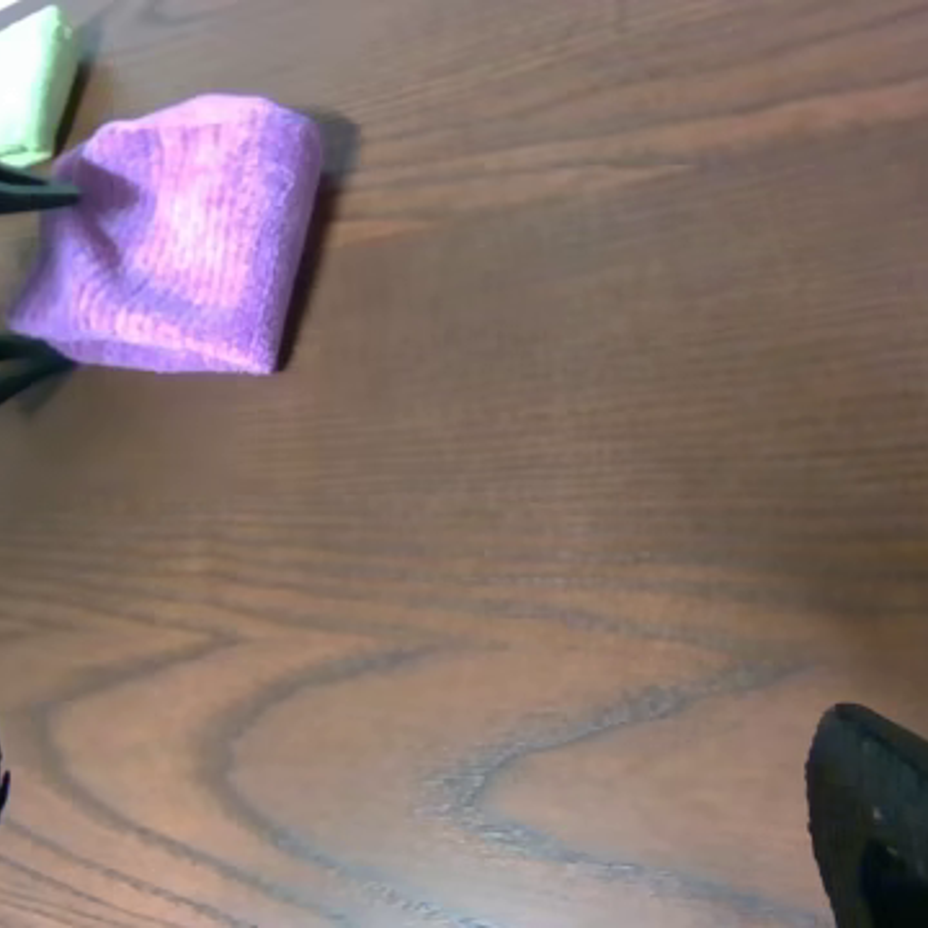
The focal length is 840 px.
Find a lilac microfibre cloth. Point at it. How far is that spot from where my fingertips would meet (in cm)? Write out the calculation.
Where the fingertips would meet: pixel (392, 767), depth: about 9.5 cm
Lilac microfibre cloth: pixel (158, 287), depth: about 37.0 cm
Forward = object depth - fingertip depth = 37.0 - 9.5 = 27.5 cm
Right of the fingertips: about -10.4 cm
Down from the fingertips: about -11.1 cm
Total distance = sqrt(forward^2 + right^2 + down^2) = sqrt(27.5^2 + (-10.4)^2 + (-11.1)^2) = 31.4 cm
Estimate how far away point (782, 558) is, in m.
0.235
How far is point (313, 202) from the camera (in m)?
0.381
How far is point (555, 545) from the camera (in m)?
0.269
